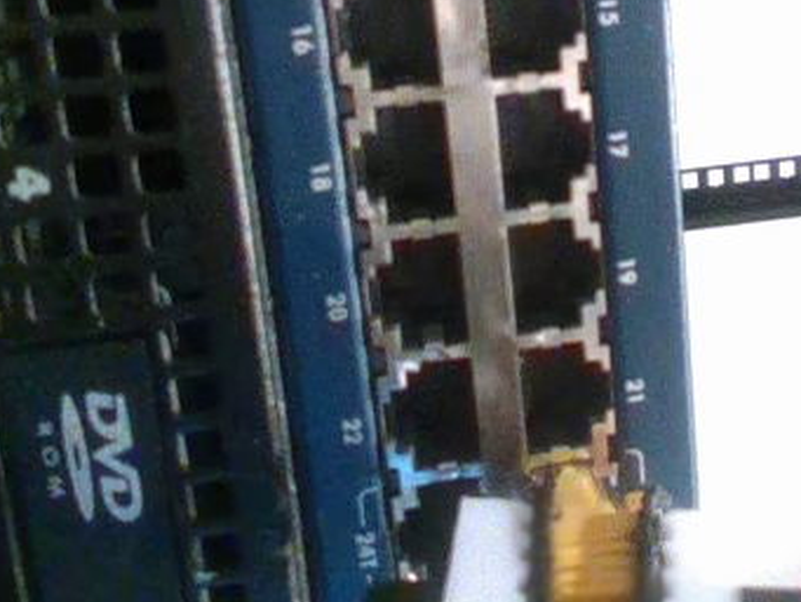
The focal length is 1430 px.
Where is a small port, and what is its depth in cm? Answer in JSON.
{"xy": [557, 271], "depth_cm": 15.5}
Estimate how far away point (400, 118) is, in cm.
14.7
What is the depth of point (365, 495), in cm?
15.6
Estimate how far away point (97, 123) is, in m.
0.13
